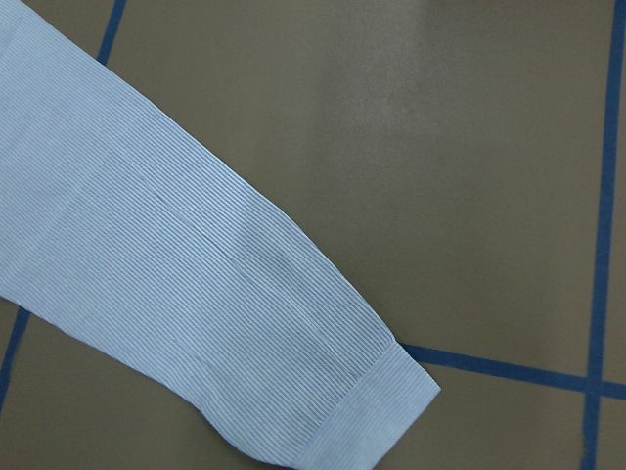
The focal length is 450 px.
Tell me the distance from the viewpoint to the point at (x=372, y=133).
Around 33.9 centimeters
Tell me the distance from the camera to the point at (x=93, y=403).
Around 31.3 centimeters
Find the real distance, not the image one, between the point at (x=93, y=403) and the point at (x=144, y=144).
Around 19.2 centimeters
